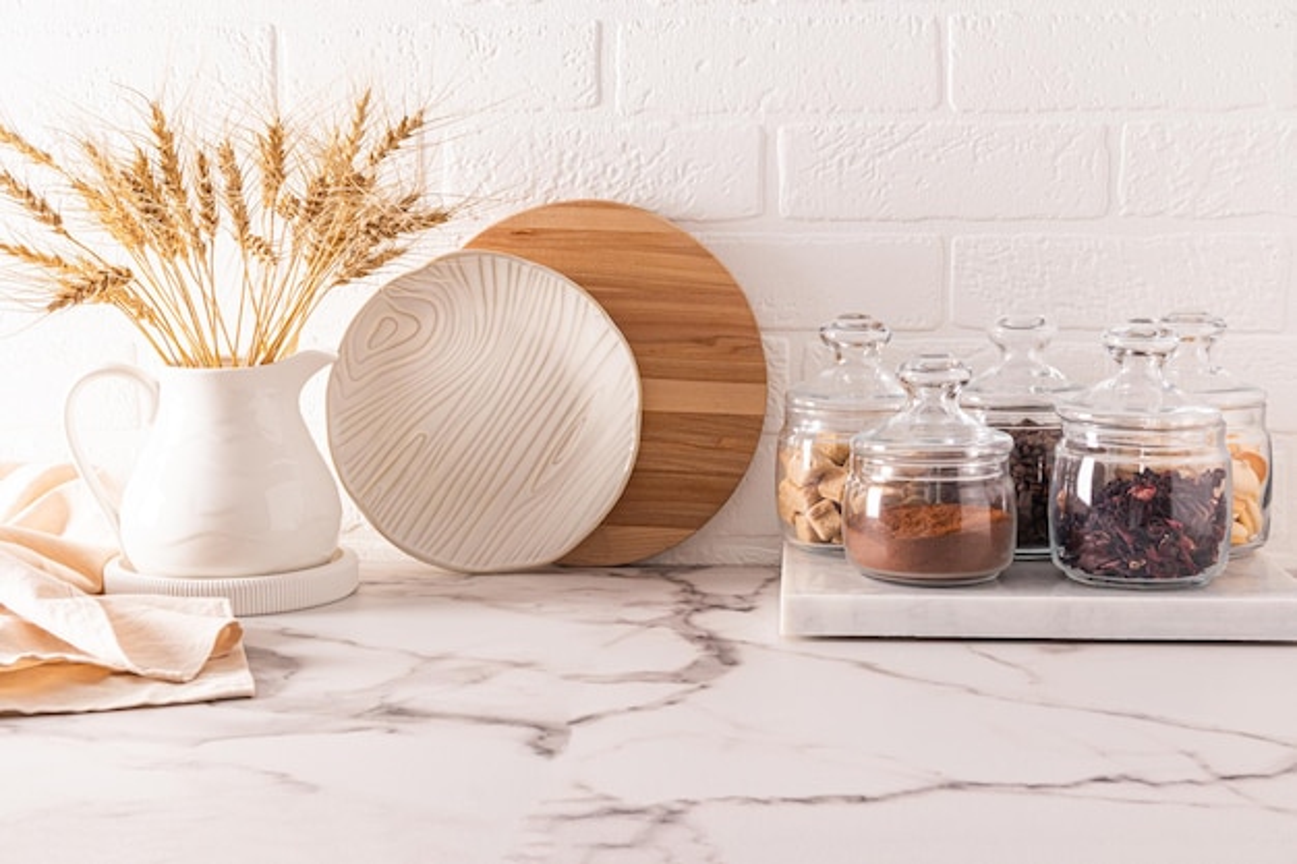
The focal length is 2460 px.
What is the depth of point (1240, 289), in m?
1.628
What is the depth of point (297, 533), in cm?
153.5
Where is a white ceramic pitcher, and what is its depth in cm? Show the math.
Position in the image: (220, 473)
Edge pixels: (65, 427), (340, 506)
Size in the image = sqrt((340 - 65)^2 + (506 - 427)^2) = 286 px
True size: about 17.7 cm
Depth = focal length * true size / size in the image = 2460 * 17.7 / 286 = 152.2 cm
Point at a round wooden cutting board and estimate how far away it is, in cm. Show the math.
Position in the image: (668, 355)
Edge pixels: (610, 202), (705, 521)
Size in the image = sqrt((705 - 610)^2 + (521 - 202)^2) = 333 px
True size: about 22.4 cm
Depth = focal length * true size / size in the image = 2460 * 22.4 / 333 = 165.5 cm
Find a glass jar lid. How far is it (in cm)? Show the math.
Position in the image: (1138, 386)
Edge pixels: (1059, 400), (1219, 413)
Size in the image = sqrt((1219 - 1059)^2 + (413 - 400)^2) = 161 px
True size: about 9.6 cm
Depth = focal length * true size / size in the image = 2460 * 9.6 / 161 = 146.7 cm
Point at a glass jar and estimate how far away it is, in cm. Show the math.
Position in the image: (1140, 475)
Edge pixels: (1136, 320), (1142, 587)
Size in the image = sqrt((1142 - 1136)^2 + (587 - 320)^2) = 267 px
True size: about 15.7 cm
Depth = focal length * true size / size in the image = 2460 * 15.7 / 267 = 144.7 cm
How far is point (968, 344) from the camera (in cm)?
164.6
